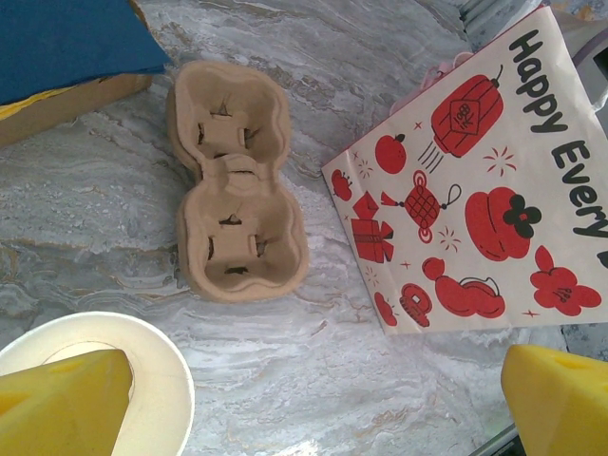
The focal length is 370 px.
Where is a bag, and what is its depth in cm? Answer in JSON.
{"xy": [469, 199], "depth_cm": 29.3}
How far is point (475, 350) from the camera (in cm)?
50.2
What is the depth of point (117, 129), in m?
0.335
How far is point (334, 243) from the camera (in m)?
0.427
